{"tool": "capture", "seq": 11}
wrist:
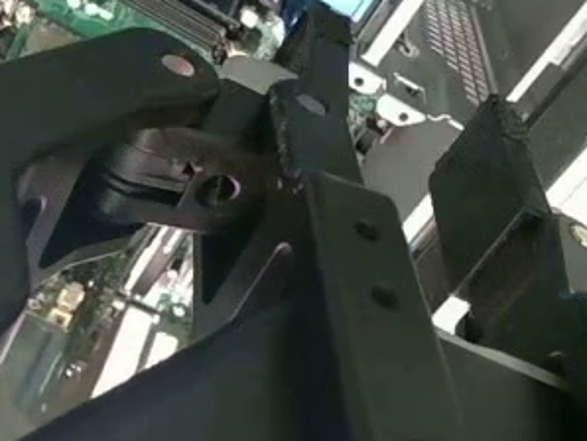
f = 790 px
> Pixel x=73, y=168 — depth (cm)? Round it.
9
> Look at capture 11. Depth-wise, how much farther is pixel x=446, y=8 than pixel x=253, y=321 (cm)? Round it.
25
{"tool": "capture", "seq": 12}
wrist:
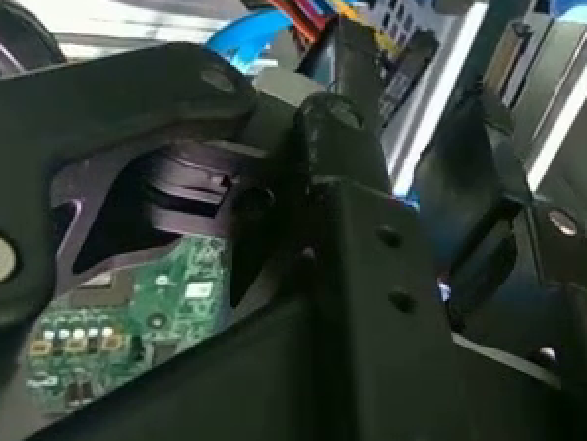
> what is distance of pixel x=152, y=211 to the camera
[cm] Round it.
11
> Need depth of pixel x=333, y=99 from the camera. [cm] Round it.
12
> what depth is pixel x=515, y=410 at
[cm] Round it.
8
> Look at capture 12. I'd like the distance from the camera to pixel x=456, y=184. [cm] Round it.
14
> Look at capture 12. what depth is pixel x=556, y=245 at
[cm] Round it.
12
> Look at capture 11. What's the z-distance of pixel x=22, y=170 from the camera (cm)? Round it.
8
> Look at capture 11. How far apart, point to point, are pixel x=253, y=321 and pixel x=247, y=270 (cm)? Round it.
2
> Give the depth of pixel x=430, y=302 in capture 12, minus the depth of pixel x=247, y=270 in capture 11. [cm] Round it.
-2
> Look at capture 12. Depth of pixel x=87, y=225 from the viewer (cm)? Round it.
10
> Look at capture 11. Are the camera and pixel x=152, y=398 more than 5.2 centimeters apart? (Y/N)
Y.
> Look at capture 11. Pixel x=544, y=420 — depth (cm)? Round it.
9
